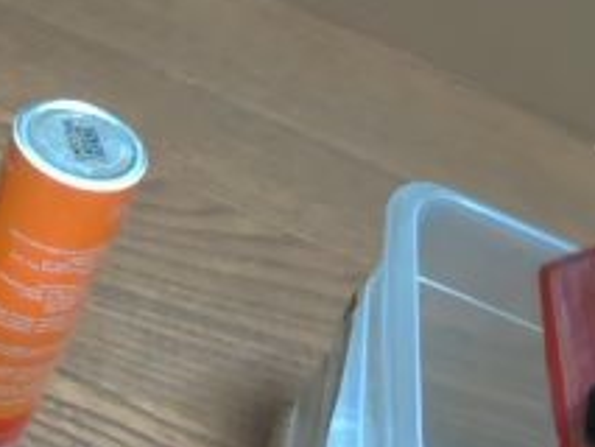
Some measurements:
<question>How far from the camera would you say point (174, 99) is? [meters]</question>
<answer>about 0.460 m</answer>
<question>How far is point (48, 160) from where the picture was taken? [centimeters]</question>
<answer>about 16.2 cm</answer>
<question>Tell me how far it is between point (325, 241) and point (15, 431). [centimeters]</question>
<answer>about 23.2 cm</answer>
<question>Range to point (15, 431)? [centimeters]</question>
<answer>about 21.3 cm</answer>
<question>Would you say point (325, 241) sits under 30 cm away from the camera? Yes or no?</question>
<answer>no</answer>
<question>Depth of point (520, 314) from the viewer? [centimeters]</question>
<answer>about 30.6 cm</answer>
